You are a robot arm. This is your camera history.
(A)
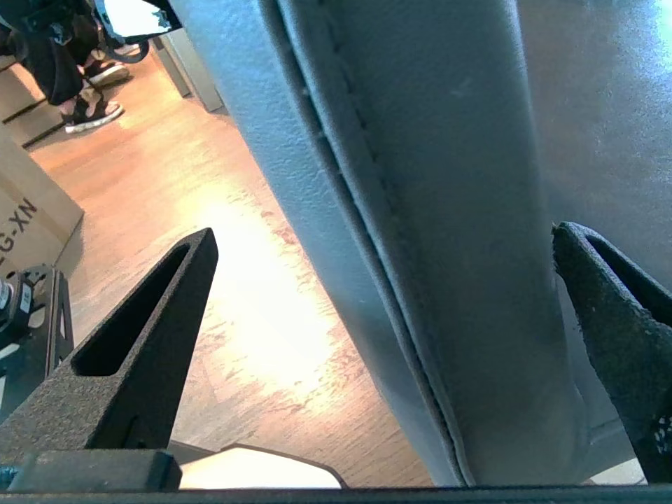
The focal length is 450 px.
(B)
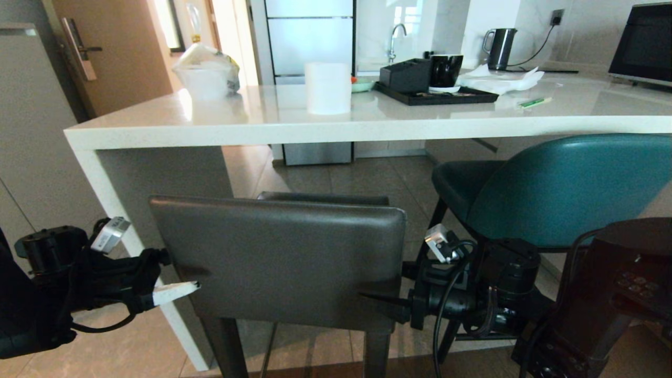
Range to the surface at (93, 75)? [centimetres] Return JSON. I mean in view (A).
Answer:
{"answer_cm": 242}
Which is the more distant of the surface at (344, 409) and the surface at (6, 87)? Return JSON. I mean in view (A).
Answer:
{"answer": "surface at (6, 87)"}
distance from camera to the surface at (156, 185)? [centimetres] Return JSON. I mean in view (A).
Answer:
{"answer_cm": 154}
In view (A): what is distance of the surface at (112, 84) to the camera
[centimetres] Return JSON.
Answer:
{"answer_cm": 246}
